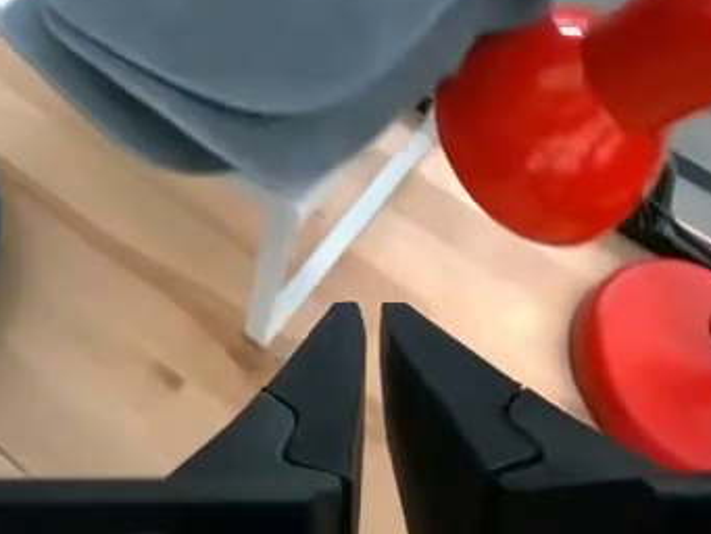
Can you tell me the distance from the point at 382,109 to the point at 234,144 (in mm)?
61

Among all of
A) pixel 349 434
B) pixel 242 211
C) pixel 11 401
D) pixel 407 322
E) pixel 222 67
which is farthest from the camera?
pixel 242 211

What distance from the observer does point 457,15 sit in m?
0.26

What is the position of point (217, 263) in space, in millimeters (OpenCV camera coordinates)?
(-88, -2, 429)

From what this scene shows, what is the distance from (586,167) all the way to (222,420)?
235 mm

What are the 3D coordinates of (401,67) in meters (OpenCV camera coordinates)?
(0.017, -0.073, 0.246)

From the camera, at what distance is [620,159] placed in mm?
292

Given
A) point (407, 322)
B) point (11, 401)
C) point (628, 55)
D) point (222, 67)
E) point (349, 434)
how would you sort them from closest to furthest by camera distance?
point (349, 434) → point (407, 322) → point (222, 67) → point (628, 55) → point (11, 401)

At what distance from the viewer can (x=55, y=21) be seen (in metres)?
0.22

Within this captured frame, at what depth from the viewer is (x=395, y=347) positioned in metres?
0.09

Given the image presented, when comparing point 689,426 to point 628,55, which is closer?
point 628,55

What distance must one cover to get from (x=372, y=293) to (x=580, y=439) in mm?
374

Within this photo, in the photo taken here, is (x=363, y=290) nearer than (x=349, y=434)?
No

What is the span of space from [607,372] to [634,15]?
231mm

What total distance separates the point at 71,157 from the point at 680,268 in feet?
1.36

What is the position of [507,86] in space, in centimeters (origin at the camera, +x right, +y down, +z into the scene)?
(6.5, -7.8, 29.0)

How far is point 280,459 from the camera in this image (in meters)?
0.06

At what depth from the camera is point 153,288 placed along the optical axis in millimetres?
411

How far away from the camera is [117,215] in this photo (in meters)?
0.43

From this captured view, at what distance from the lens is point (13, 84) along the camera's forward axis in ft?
1.51

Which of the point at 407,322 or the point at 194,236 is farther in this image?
the point at 194,236

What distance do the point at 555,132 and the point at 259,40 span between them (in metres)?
0.14

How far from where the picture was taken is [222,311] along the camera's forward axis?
1.361 ft
